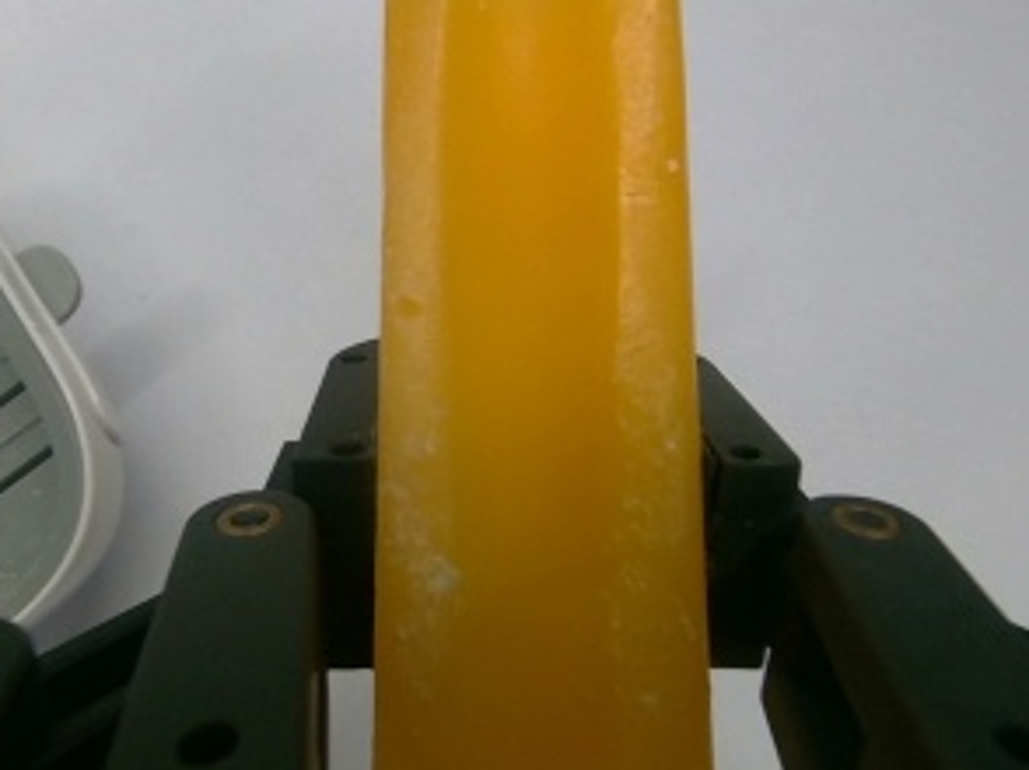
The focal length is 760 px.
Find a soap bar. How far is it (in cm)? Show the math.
Location: (540, 635)
Edge pixels: (379, 419), (694, 419)
Size in the image = 694 - 379 = 315 px
Actual size ≈ 3.2 cm
Depth = focal length · actual size / size in the image = 760 · 3.2 / 315 = 7.7 cm
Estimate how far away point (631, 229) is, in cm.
7.7
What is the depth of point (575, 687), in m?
0.07
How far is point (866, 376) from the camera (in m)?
0.24
